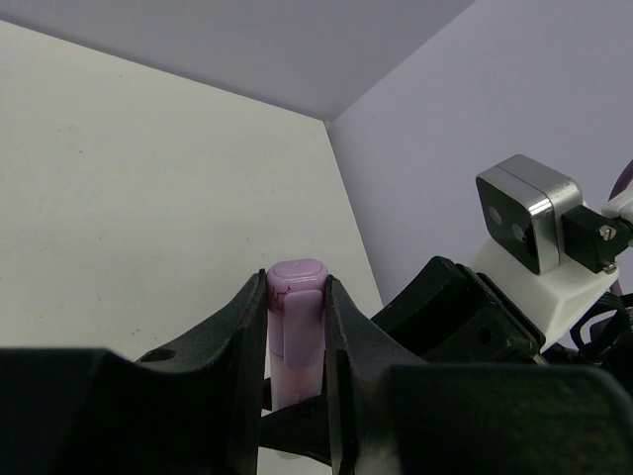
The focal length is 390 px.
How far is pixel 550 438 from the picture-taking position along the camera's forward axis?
0.031m

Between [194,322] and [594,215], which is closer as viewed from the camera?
[594,215]

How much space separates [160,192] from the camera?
0.543 metres

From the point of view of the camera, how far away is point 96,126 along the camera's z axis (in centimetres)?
51.5

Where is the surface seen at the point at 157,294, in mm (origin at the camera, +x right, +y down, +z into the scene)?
(-198, 68, 485)

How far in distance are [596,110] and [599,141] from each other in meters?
0.047

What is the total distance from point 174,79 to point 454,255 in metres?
0.582

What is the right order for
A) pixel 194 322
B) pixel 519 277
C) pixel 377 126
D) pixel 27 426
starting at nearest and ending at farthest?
pixel 27 426 → pixel 519 277 → pixel 194 322 → pixel 377 126

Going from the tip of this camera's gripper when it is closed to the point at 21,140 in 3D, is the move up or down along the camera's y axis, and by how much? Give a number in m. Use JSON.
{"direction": "up", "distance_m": 0.134}

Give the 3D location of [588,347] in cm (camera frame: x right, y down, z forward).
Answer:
(14.0, 5.5, 19.5)

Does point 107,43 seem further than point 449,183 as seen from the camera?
No

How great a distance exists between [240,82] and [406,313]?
0.651 metres

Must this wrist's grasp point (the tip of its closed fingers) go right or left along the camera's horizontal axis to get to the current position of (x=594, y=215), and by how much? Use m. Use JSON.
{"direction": "right", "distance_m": 0.112}

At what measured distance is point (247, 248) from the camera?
0.608 m

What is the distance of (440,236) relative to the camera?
741mm

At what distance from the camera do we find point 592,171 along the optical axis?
0.574 meters

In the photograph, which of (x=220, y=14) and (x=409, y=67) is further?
(x=409, y=67)

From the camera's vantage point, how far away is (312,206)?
0.754 m

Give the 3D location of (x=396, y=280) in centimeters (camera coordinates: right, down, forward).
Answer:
(16.9, 8.4, 80.9)

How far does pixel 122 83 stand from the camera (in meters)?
0.568

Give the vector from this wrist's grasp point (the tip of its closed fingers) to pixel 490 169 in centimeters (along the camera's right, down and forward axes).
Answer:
(8.6, -5.0, 2.6)

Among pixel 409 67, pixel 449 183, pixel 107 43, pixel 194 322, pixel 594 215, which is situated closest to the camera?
pixel 594 215

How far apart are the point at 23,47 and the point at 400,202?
65.3 centimetres

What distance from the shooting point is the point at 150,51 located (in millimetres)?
599

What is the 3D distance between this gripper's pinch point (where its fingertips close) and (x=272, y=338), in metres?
0.025

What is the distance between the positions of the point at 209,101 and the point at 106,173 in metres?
0.250
